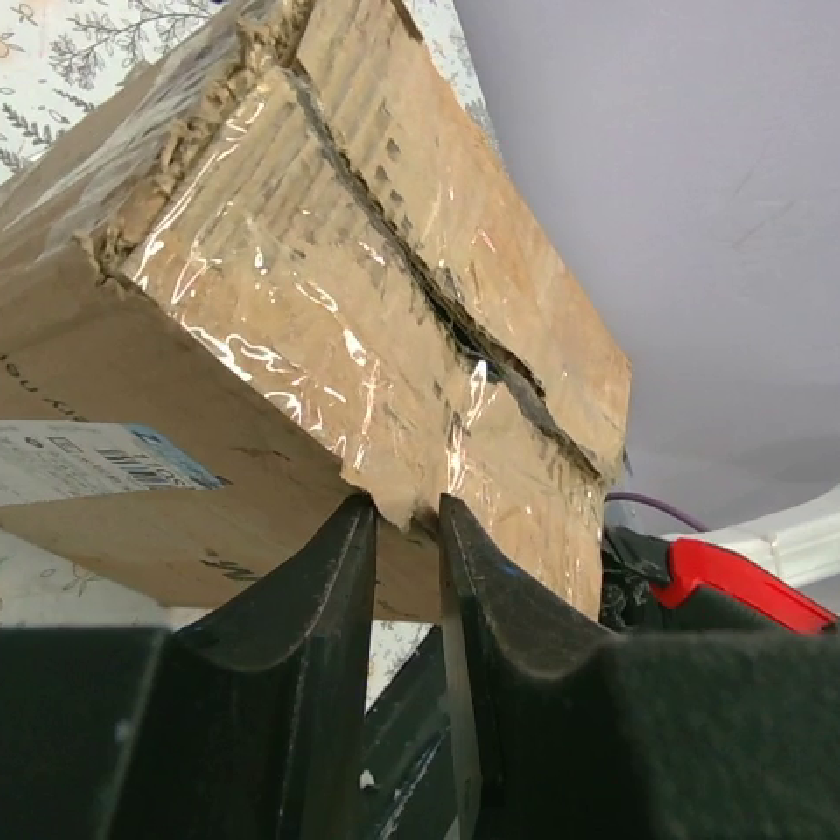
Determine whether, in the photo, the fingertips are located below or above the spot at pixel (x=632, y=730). above
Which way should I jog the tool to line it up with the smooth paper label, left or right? left
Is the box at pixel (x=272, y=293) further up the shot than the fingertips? yes
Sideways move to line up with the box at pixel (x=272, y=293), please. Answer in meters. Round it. left 0.02
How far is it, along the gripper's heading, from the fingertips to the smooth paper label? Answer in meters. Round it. 0.03
